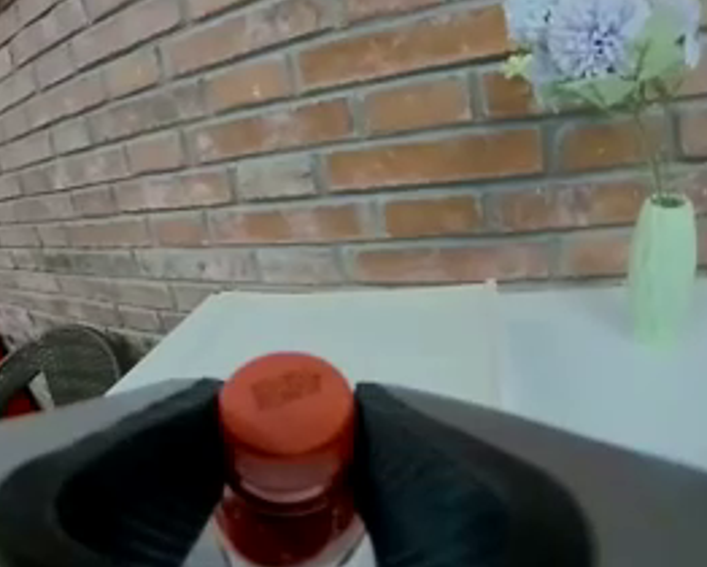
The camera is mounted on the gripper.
Query: I'd like the distance from the camera to the small bottle at pixel (292, 498). Report lengths in cm.
Result: 10.1cm
Query: What depth does the camera see the point at (532, 263) at, in cm?
Result: 43.9cm
Query: How far from the camera would you say the point at (449, 330) is, in cm?
Result: 31.3cm
Query: I need to know if the point at (454, 136) is closer than 76cm to the camera. Answer yes or no.
Result: Yes
Query: Find the depth of the point at (341, 41). Report lengths in cm.
Result: 36.6cm
Query: Please give distance of the point at (28, 425) from the small bottle at pixel (292, 498). Report lengths in cm.
Result: 6.4cm
Query: Is the point at (654, 363) located more distant from the camera compared to the point at (28, 425)? Answer yes or no.
Result: Yes
